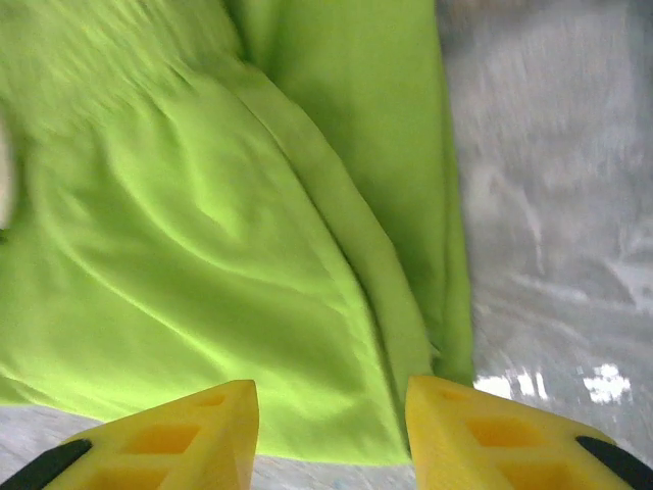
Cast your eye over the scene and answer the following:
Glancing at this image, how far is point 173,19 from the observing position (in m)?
0.123

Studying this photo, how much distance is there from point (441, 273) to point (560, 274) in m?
0.041

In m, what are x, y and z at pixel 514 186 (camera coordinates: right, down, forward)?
(0.065, -0.021, 0.139)

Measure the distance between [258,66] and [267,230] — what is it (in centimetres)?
6.1

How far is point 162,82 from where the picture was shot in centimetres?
12.6

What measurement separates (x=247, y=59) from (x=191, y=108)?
0.032 metres

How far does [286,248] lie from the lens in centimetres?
12.8

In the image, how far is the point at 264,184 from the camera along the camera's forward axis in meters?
0.126

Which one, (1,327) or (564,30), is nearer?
(564,30)

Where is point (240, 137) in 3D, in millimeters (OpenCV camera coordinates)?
(-27, -34, 124)

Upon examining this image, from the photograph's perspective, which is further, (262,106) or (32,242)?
(32,242)

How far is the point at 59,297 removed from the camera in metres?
0.155

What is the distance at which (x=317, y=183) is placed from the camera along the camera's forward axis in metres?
0.130

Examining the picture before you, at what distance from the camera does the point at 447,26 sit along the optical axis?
0.137 m

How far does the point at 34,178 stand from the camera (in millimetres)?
151

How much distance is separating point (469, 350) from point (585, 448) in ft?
0.309

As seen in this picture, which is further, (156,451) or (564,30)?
(564,30)

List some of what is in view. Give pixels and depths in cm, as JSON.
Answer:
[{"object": "folded hem", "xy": [360, 239], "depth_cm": 13.1}]
